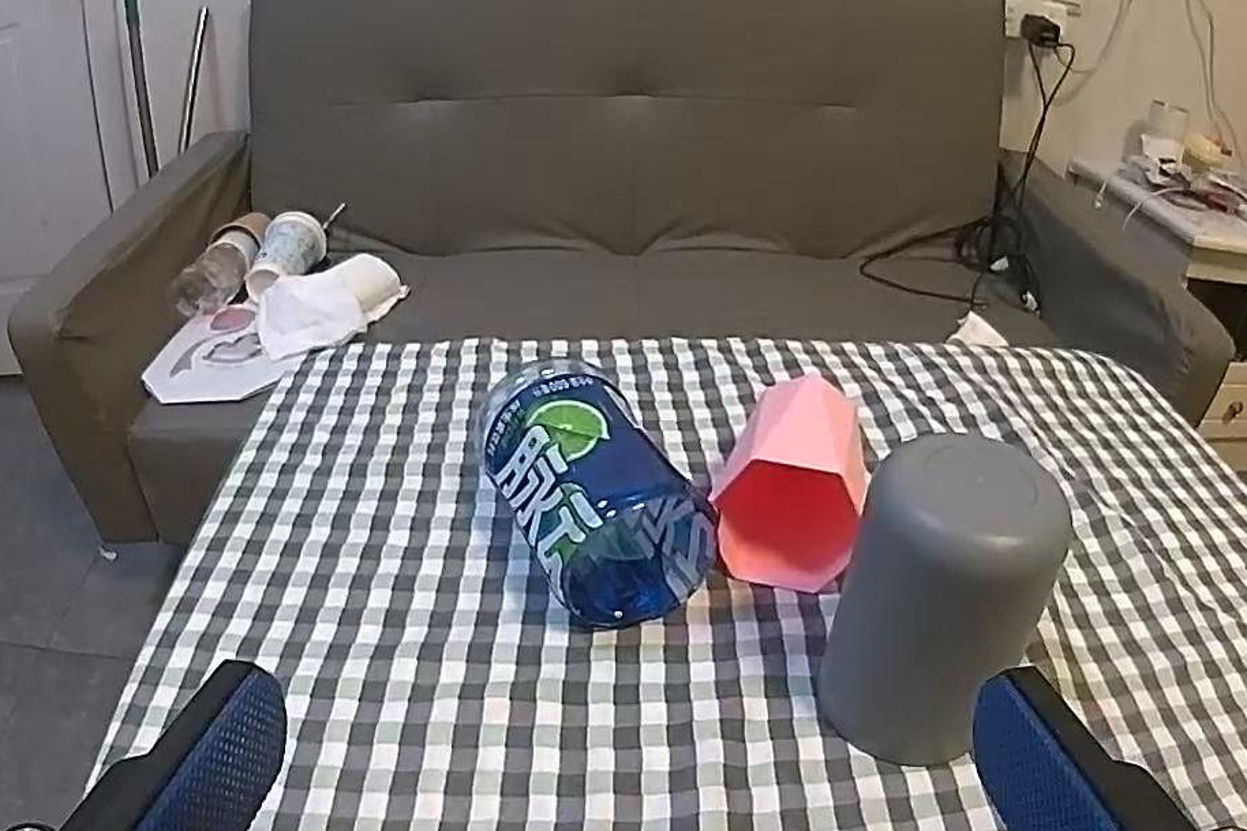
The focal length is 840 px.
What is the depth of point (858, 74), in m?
1.131
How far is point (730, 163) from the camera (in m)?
1.173
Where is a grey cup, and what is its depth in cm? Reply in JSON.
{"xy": [939, 596], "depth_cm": 23.2}
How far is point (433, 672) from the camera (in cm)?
30.0
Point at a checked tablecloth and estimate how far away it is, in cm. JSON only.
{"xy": [632, 794], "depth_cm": 25.9}
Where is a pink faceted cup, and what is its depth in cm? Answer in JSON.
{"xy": [789, 501], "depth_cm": 33.1}
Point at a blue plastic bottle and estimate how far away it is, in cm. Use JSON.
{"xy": [598, 501], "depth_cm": 29.4}
